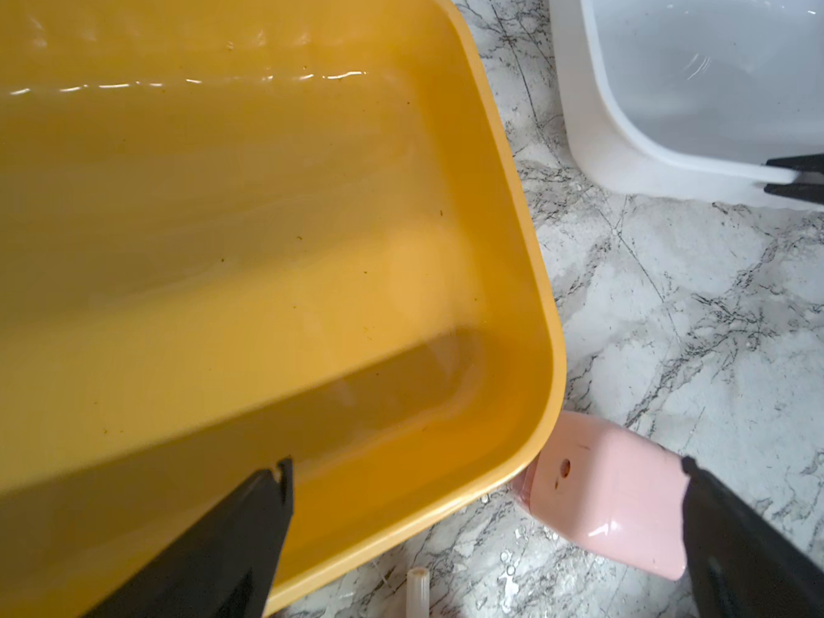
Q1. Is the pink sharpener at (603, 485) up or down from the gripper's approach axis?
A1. It's down.

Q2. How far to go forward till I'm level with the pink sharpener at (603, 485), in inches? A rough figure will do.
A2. Approximately 2 inches.

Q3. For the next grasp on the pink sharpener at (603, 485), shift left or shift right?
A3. Going by the photo, right.

